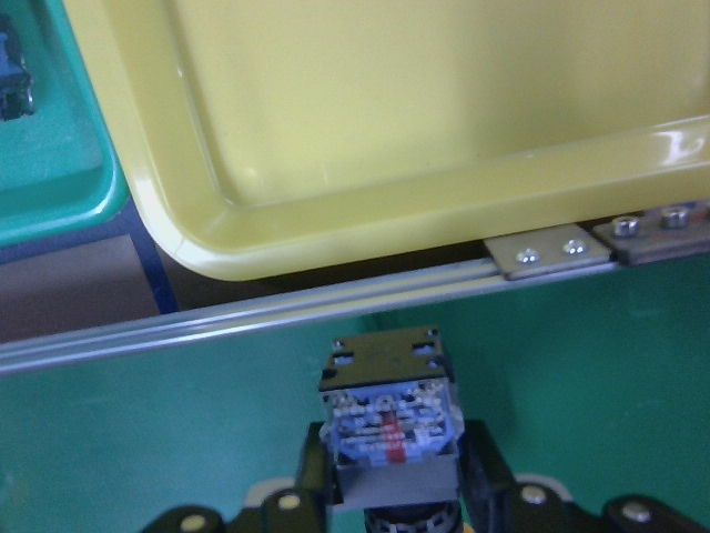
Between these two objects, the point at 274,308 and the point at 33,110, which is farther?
the point at 33,110

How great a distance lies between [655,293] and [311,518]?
173 millimetres

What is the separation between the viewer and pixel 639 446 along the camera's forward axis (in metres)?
0.227

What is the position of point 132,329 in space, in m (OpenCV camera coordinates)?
(-0.085, 0.024, 0.196)

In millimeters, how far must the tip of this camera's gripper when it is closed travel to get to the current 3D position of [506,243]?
82

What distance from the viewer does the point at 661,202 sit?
0.186 metres

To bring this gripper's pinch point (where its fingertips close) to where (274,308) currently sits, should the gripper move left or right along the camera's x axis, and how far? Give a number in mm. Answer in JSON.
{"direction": "left", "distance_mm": 41}

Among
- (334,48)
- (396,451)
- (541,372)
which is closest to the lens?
(396,451)

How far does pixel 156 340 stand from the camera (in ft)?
0.589

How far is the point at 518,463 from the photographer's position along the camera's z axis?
23.8cm

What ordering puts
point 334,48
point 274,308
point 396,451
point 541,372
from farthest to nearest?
point 541,372 → point 334,48 → point 274,308 → point 396,451

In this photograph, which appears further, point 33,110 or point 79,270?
point 79,270

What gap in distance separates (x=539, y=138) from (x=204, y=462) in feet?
0.688

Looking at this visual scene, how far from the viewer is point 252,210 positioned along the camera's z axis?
226 millimetres

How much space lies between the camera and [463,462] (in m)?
0.153

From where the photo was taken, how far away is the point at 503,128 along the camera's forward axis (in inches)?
8.24

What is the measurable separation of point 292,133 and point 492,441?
143mm

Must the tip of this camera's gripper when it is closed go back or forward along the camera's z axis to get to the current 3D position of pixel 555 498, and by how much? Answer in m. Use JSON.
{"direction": "back", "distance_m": 0.050}

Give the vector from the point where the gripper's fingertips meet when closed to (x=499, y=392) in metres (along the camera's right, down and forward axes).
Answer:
(0.051, -0.002, 0.069)

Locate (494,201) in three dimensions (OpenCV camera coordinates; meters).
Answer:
(0.051, -0.024, 0.191)

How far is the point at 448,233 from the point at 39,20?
186 mm

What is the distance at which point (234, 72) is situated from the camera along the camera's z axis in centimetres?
20.9

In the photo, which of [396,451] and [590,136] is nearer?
[396,451]

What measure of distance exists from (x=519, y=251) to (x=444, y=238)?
3.2 centimetres

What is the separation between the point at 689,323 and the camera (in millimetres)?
213

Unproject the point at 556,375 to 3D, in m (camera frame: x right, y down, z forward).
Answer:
(0.086, 0.047, 0.224)

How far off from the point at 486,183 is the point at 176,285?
0.150 m
